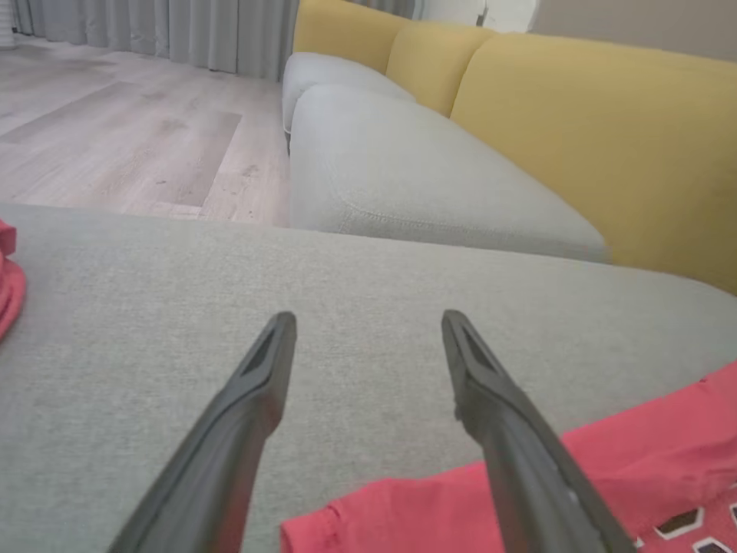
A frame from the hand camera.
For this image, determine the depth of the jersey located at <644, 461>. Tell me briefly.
From where the picture was taken, the jersey located at <644, 461> is about 19.9 cm away.
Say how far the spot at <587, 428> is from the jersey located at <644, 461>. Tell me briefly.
The Euclidean distance from the spot at <587, 428> to the jersey located at <644, 461> measures 3.2 cm.
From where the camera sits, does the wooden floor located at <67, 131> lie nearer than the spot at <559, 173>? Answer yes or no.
no
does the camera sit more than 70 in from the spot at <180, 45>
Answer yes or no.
yes
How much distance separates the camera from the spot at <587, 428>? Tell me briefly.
The spot at <587, 428> sits 21.8 cm from the camera.
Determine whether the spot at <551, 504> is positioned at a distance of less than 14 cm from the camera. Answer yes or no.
yes
